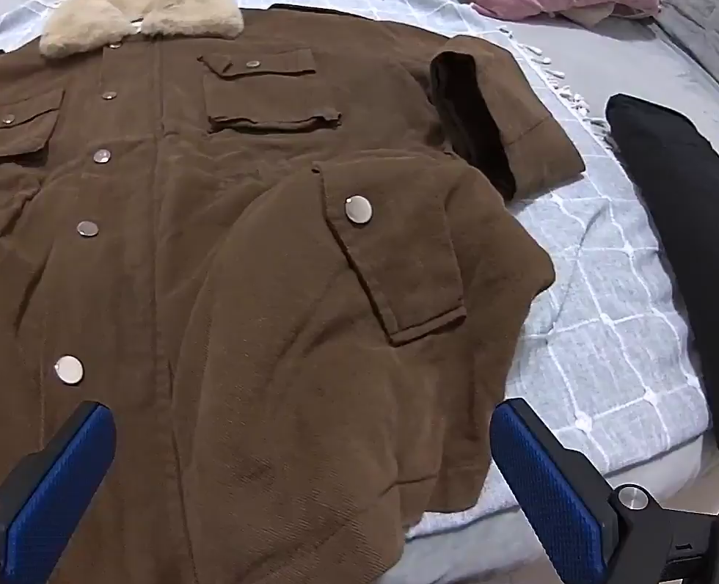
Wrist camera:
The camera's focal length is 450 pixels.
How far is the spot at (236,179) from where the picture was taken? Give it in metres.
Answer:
approx. 0.307 metres
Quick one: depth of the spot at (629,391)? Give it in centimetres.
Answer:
approx. 29.8 centimetres
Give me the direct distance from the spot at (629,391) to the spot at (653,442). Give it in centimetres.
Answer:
approx. 4.5 centimetres
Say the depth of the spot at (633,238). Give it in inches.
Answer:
approx. 15.7 inches
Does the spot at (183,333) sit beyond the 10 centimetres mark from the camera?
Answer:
yes
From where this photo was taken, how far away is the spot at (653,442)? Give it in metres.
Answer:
approx. 0.275 metres
